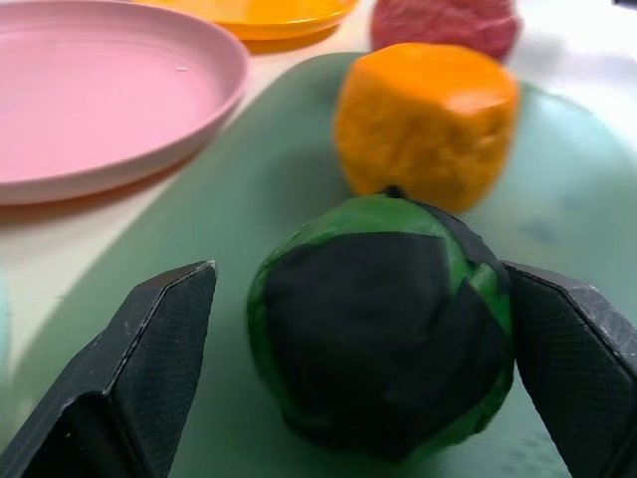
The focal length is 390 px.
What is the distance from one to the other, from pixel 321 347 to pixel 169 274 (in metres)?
0.037

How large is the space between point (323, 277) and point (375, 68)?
3.69 inches

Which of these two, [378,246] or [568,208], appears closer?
[378,246]

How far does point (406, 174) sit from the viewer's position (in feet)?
0.446

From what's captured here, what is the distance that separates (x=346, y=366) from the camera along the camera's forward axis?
7.2cm

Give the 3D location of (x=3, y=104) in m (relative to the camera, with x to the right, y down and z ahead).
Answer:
(-0.162, -0.070, 0.199)

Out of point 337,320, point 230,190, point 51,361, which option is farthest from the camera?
point 230,190

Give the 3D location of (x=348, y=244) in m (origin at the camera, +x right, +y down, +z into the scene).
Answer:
(0.006, 0.001, 0.079)

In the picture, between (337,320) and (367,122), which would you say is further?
(367,122)

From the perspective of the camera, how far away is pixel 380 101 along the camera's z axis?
0.132 metres

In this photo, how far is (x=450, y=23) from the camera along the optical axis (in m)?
0.186

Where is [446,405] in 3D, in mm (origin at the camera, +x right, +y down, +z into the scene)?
(24, 31, 73)

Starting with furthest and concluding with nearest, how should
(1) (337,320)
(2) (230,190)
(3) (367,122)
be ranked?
1. (2) (230,190)
2. (3) (367,122)
3. (1) (337,320)

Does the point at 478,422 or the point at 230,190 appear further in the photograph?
the point at 230,190

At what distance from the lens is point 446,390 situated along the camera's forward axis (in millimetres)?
72

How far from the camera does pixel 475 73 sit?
5.41 inches

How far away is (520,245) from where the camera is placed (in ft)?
0.523

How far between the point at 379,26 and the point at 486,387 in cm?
19.4

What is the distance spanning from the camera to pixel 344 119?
0.473 feet

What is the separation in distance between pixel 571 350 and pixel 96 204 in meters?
0.167

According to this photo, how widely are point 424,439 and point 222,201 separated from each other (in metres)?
0.121

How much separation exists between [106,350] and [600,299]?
0.086 metres

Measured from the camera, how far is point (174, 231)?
0.151m
